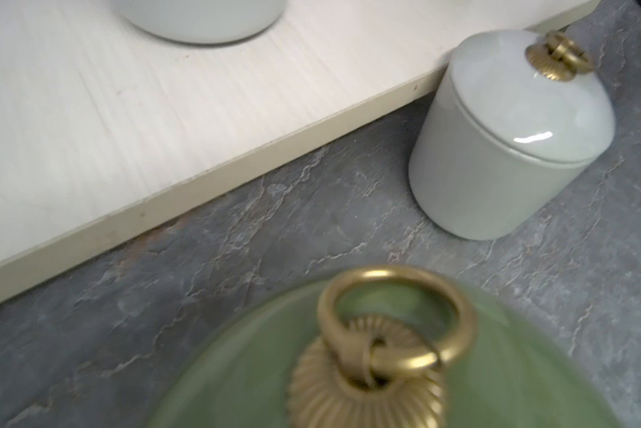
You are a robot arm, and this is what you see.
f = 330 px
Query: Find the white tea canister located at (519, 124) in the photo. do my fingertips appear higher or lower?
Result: Lower
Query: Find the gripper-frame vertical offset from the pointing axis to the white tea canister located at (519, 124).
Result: Up: 2.0 inches
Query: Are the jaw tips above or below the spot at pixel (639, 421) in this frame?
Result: Above
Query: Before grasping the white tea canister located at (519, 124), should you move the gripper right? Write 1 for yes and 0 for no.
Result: 1
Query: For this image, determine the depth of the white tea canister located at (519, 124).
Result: 4.9 inches
